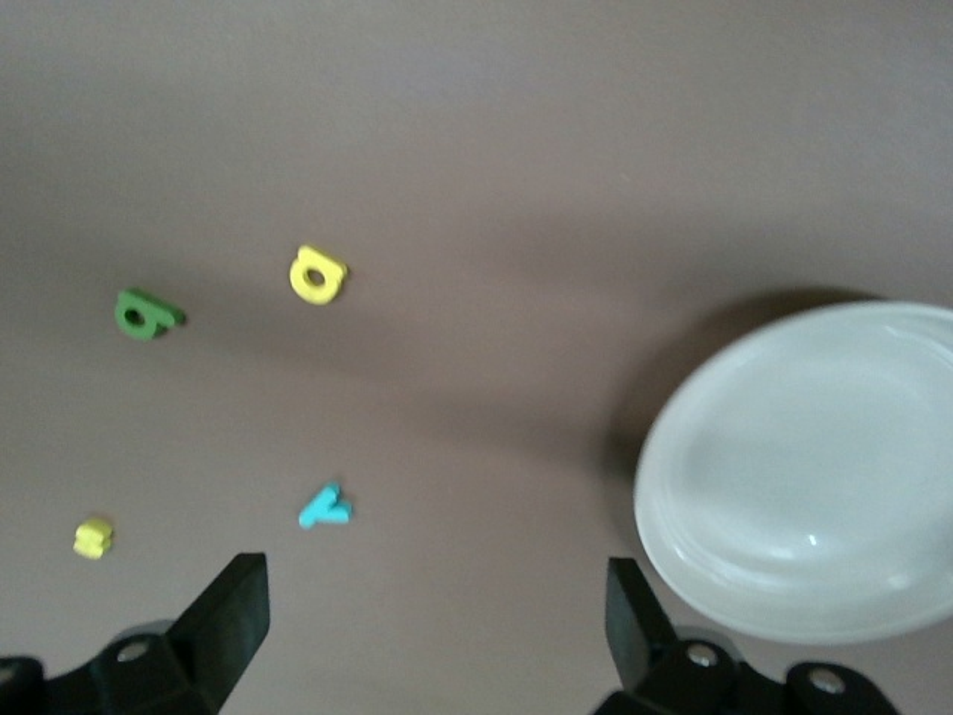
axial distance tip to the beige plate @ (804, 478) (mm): 138
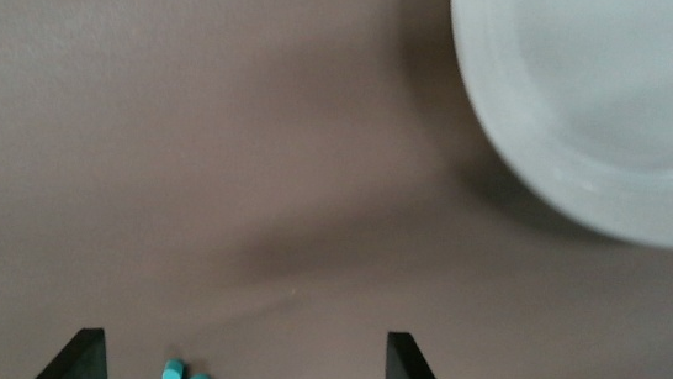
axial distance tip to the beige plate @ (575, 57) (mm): 24
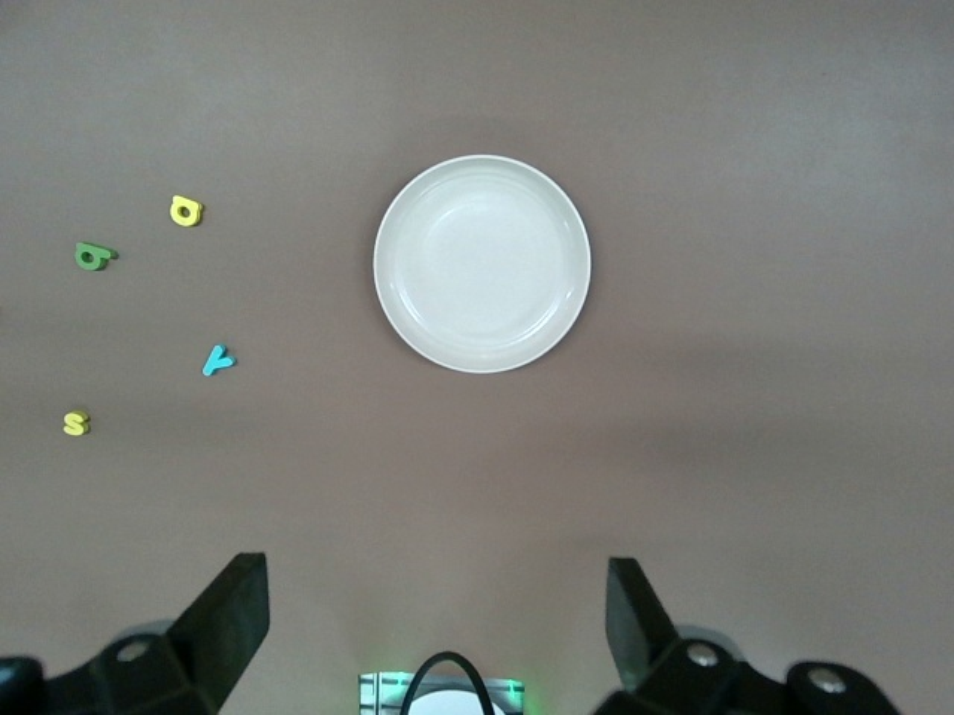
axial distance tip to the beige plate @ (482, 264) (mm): 395
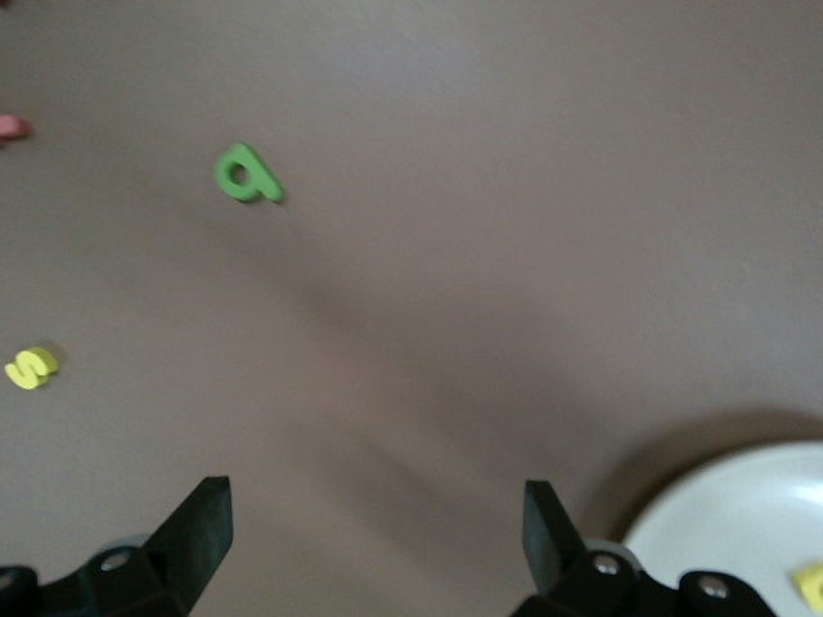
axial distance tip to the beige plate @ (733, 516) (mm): 104
